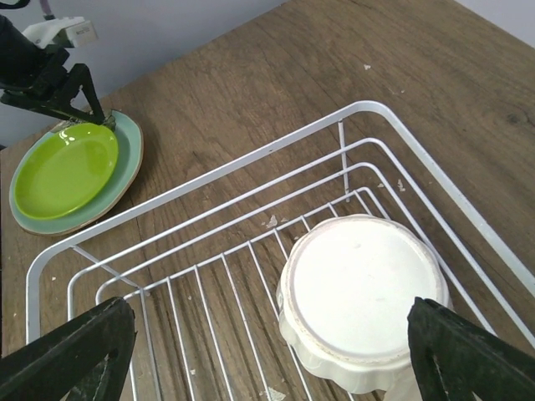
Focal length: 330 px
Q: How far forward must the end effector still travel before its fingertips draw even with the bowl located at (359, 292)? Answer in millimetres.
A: 117 millimetres.
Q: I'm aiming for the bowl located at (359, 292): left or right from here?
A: Right.
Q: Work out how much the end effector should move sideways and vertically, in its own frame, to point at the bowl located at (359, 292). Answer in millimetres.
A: 66 millimetres to the right, then 91 millimetres down.
